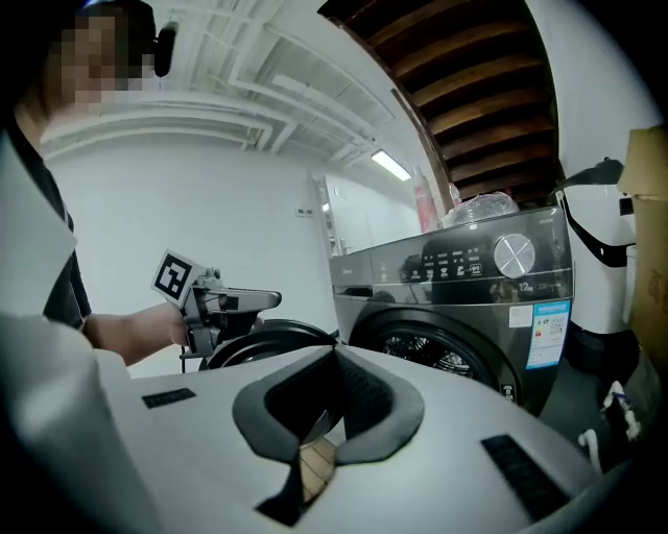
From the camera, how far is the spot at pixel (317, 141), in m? Looks like 1.723 metres.
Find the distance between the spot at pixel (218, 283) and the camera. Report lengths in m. Looks like 0.231 metres.
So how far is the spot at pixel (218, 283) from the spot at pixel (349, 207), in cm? About 210.2 centimetres.
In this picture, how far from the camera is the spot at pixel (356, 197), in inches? Around 89.2 inches.
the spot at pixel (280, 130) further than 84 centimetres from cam Yep
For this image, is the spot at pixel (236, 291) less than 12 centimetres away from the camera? Nope
